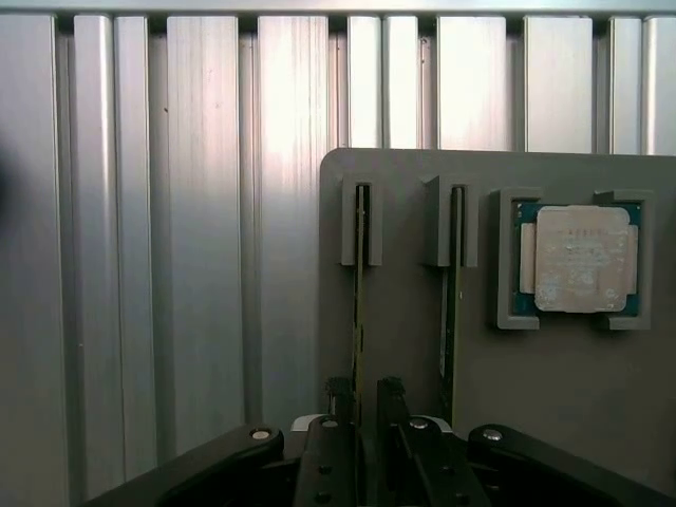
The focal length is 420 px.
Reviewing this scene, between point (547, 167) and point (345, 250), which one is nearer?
point (345, 250)

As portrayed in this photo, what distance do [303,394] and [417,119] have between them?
13.3cm

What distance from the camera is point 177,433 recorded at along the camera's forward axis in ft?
0.609

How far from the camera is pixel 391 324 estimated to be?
0.179 metres

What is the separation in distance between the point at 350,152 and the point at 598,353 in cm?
13.9

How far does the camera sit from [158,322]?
0.607 feet

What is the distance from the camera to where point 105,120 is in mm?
182

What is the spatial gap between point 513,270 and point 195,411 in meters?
0.150

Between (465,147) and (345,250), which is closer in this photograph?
(345,250)

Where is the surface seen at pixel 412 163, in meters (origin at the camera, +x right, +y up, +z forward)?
(0.033, 0.041, 0.179)

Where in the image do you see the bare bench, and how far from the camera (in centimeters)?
[211, 264], 18.4 centimeters

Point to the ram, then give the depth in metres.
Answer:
(359, 275), 0.157 metres

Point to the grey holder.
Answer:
(548,390)

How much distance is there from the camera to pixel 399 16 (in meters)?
0.184

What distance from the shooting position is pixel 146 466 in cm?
18.6

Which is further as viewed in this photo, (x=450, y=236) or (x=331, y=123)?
(x=331, y=123)

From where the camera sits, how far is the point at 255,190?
0.615ft

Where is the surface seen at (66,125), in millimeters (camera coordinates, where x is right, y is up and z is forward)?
(-120, 59, 182)

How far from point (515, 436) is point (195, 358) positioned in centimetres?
13.8

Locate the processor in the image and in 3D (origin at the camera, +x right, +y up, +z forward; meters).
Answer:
(581, 260), at (0.098, -0.001, 0.166)

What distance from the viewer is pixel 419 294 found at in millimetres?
178
